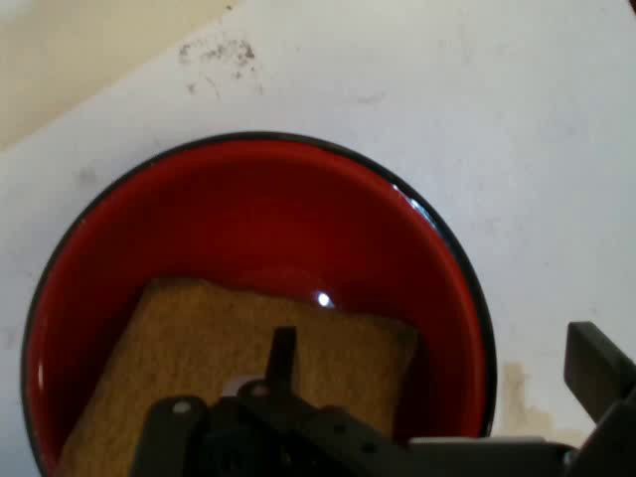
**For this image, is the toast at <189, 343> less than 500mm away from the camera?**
yes

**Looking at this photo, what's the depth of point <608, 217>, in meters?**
It's roughly 0.250m from the lens.

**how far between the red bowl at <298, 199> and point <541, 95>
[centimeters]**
About 11.7cm apart.

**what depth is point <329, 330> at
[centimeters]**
Looks like 22.1cm.

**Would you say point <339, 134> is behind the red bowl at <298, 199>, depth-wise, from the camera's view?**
yes

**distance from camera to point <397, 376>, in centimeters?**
21.5cm.

